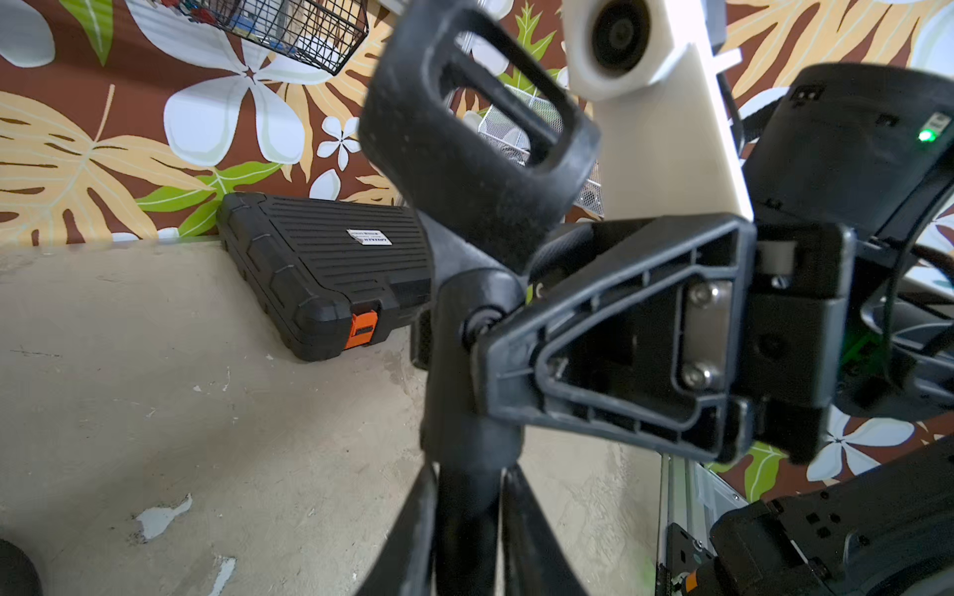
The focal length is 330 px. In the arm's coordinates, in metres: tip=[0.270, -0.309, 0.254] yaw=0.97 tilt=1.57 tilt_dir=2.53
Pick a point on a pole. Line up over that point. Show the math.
Pole: pixel (468, 522)
Where the gripper would land: (474, 482)
Gap right in the picture ≈ -0.005 m
Gap up in the picture ≈ -0.016 m
Picture right, in the arm's axes = (cos(yaw), sin(yaw)) = (cos(0.97), sin(0.97)) = (0.565, 0.825)
Picture up, in the arm's axes = (-sin(yaw), cos(yaw)) = (-0.825, 0.565)
Move = gap right · picture right + gap up · picture up = -0.005 · (0.565, 0.825) + (-0.016) · (-0.825, 0.565) = (0.010, -0.013) m
New position = tip + move = (0.270, -0.309) + (0.010, -0.013) = (0.280, -0.322) m
Distance to move = √(0.010² + (-0.013)²) = 0.016 m
Lined up to begin with (within 0.02 m)? 0.016 < 0.02, so yes
